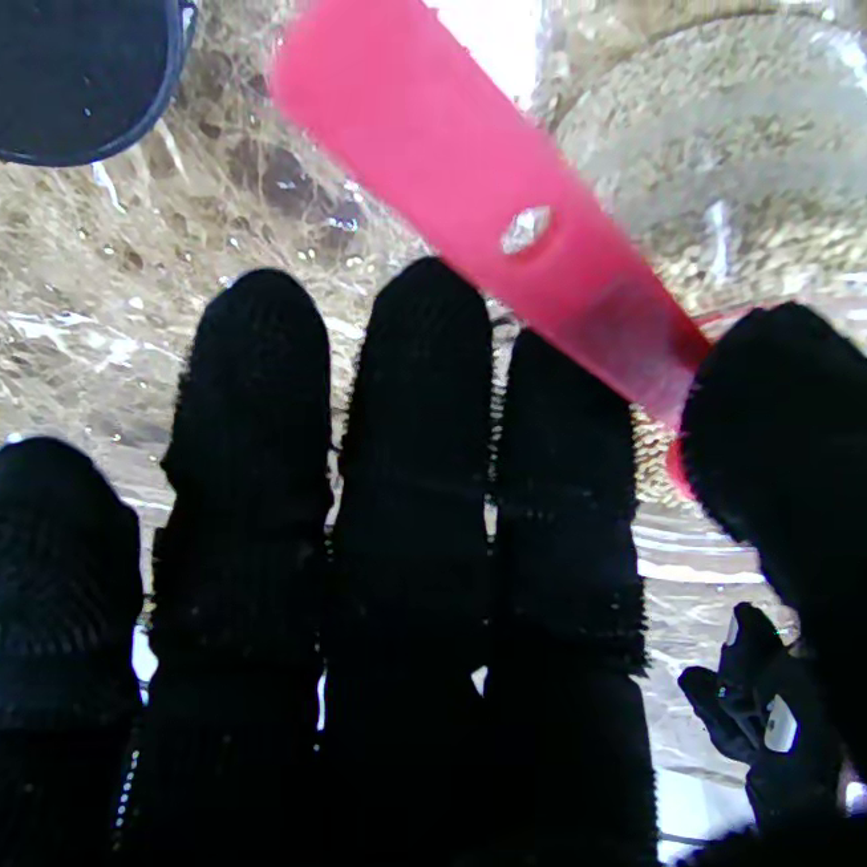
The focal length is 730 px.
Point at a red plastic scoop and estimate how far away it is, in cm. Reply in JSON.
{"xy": [487, 211], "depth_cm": 7.7}
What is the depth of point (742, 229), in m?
0.118
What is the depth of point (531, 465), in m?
0.097
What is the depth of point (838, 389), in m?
0.073
